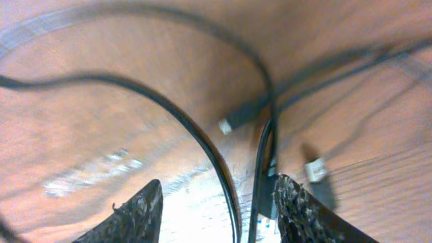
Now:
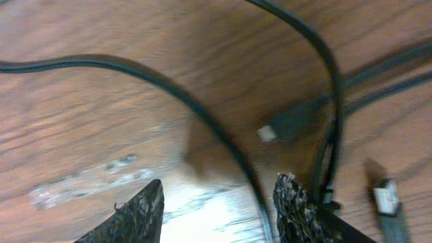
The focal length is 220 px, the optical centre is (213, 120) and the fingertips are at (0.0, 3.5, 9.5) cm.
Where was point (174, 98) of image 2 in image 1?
[157, 105]
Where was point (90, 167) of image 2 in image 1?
[91, 161]
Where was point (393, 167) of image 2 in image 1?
[321, 149]
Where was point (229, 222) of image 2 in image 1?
[202, 200]
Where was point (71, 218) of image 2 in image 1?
[77, 204]
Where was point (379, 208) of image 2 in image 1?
[310, 179]
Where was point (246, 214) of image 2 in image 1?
[214, 192]
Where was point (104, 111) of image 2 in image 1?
[102, 116]
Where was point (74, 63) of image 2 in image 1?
[79, 79]
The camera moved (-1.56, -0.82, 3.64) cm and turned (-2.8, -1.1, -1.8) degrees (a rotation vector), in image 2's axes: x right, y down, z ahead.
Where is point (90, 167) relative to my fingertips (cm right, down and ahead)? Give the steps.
Same point in image 1: (91, 161)
Lens distortion: small
With the camera's turn undone = (91, 161) rotated by (2.8, 1.1, 1.8) degrees = (96, 146)
Disparity in y = 146 − 167 = -21 px
Pixels from centre = 146 − 120 = 26 px
Depth = (focal length × move down − pixels from centre × move ahead) / disparity = (220 × (-0.82) − 26 × 3.64) / (-21) = (-180.4 − 94.64) / (-21) = -275.04 / (-21) = 13.1 cm
Right of the camera = (x − centre x) × depth / focal length = (90 − 213) × 13.1 / 220 = -7.3 cm
Down from the camera = (y − centre y) × depth / focal length = (167 − 120) × 13.1 / 220 = 2.8 cm
Offset = (right, down, depth) − fingertips = (-7.3, 2.8, 13.1) − (0.0, 3.5, 9.5) = (-7.3, -0.7, 3.6) cm
Between the fingers? no
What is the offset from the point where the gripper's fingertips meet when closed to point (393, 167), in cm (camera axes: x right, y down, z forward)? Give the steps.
Same point in image 1: (321, 149)
Lens distortion: small
With the camera's turn undone = (321, 149) rotated by (2.8, 1.1, 1.8) degrees = (325, 142)
Disparity in x = 325 − 393 = -68 px
Pixels from centre = 325 − 213 = 112 px
Depth = (focal length × move right − pixels from centre × move ahead) / disparity = (220 × (-1.56) − 112 × 3.64) / (-68) = (-343.2 − 407.68) / (-68) = -750.88 / (-68) = 11.0 cm
Right of the camera = (x − centre x) × depth / focal length = (393 − 213) × 11.0 / 220 = 9.0 cm
Down from the camera = (y − centre y) × depth / focal length = (167 − 120) × 11.0 / 220 = 2.4 cm
Offset = (right, down, depth) − fingertips = (9.0, 2.4, 11.0) − (0.0, 3.5, 9.5) = (9.0, -1.1, 1.5) cm
Between the fingers? no
